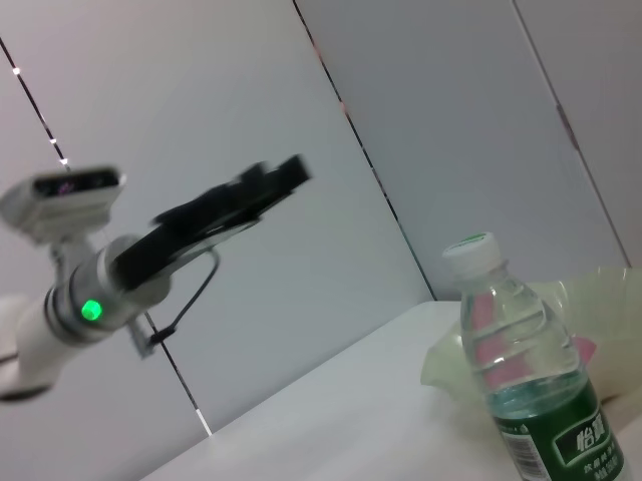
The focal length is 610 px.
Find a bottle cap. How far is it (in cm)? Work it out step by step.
Position in the image: (473, 256)
Opposite edges: (450, 268), (498, 244)
Size in pixels = √((498 − 450)² + (268 − 244)²) = 54 px
True size ≈ 2.9 cm
Depth = focal length × true size ÷ size in pixels = 610 × 2.9 ÷ 54 = 32.8 cm
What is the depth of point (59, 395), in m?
0.795
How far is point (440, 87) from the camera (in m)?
0.733
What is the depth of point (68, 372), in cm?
80.1
